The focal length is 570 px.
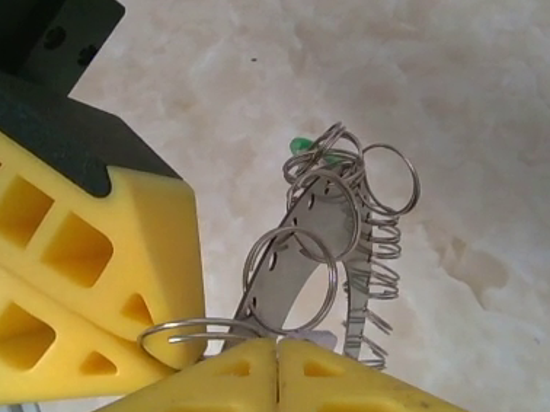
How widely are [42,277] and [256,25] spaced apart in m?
0.405

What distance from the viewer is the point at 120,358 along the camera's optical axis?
0.104m

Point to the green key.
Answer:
(307, 144)

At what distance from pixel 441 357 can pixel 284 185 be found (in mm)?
150

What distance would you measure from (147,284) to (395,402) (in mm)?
49

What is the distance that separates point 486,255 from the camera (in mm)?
339

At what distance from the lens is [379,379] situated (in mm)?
78

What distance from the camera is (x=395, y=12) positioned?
0.431m

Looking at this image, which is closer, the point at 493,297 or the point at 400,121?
the point at 493,297

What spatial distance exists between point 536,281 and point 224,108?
0.251 meters

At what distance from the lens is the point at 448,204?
14.10 inches

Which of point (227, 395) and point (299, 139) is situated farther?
point (299, 139)

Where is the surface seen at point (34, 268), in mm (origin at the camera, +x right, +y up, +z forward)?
(-42, -11, 100)

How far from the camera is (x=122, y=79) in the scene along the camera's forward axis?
1.616ft

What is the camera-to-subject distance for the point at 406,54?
412mm

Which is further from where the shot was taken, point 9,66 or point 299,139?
point 299,139

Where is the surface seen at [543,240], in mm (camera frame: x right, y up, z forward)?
(155, -20, 332)

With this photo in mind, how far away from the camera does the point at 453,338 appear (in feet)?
1.073
